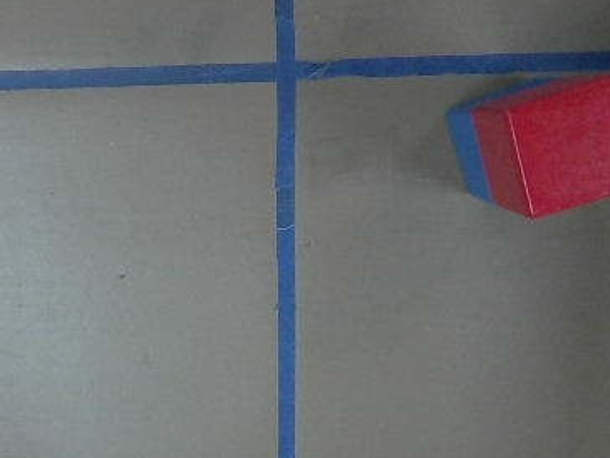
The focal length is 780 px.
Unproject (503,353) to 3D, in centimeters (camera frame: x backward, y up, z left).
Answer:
(-46.3, -7.2, -11.4)

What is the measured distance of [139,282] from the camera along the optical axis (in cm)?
43.7

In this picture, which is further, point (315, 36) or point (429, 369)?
point (429, 369)

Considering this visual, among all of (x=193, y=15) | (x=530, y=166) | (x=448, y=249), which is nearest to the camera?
(x=530, y=166)

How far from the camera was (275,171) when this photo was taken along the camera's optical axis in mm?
433

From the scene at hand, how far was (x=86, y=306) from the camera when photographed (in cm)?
43.6

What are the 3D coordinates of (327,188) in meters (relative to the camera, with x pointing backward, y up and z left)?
(-0.438, 0.022, -0.012)

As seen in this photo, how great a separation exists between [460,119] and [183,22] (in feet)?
0.497

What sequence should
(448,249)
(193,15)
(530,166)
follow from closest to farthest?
(530,166) → (193,15) → (448,249)

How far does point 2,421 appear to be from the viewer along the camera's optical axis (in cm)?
44.3

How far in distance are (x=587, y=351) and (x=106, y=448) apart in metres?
0.288

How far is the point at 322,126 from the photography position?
43.2 centimetres

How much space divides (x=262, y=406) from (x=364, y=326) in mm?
77

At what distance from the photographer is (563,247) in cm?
45.5

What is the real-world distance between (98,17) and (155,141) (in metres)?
0.070

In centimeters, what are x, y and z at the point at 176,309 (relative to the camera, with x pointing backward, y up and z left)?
(-44.1, -4.6, 7.3)

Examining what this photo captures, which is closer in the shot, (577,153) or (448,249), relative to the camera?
(577,153)

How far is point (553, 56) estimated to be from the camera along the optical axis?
437 mm

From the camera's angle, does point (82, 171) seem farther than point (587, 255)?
No

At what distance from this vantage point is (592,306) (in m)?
0.463

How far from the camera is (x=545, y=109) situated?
0.353 meters

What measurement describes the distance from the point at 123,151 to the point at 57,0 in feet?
0.277

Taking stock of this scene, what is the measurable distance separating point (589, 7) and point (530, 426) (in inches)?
9.27
